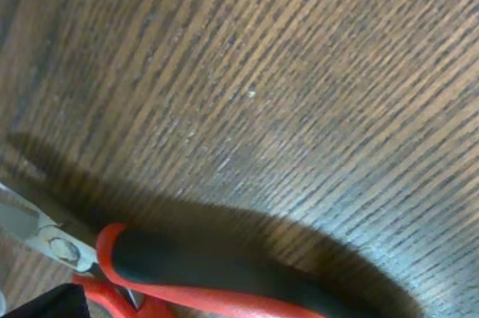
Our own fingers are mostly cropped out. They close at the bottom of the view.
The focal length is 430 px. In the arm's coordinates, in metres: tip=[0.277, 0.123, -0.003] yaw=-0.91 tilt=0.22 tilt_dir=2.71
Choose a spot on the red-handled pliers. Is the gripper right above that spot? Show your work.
Red-handled pliers: pixel (226, 300)
Spot straight below the gripper: (287, 306)
Offset right in the picture ~ -0.013 m
Offset up in the picture ~ 0.003 m
Picture right, in the arm's axes = (cos(yaw), sin(yaw)) = (cos(-0.91), sin(-0.91)) = (0.614, -0.790)
Picture up, in the arm's axes = (-sin(yaw), cos(yaw)) = (0.790, 0.614)
Move = offset right * picture right + offset up * picture up = -0.013 * (0.614, -0.790) + 0.003 * (0.790, 0.614) = (-0.006, 0.012) m
New position = tip + move = (0.277, 0.123) + (-0.006, 0.012) = (0.271, 0.135) m
Length of the move = sqrt((-0.006)**2 + 0.012**2) = 0.013 m
Lined up (within 0.02 m)? 0.013 < 0.02, so yes
